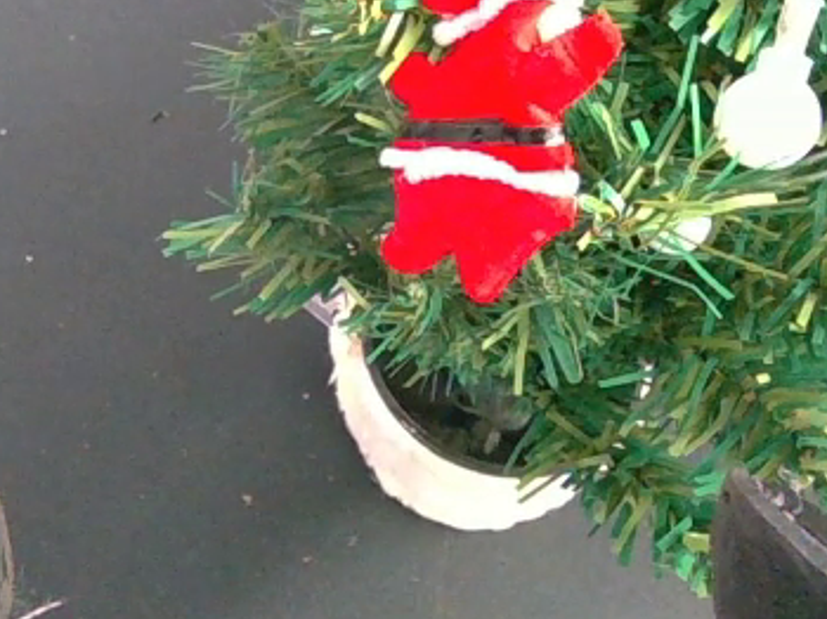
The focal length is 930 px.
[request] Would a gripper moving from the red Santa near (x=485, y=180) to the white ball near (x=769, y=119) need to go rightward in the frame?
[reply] yes
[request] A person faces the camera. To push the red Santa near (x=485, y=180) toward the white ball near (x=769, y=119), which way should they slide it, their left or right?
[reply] left
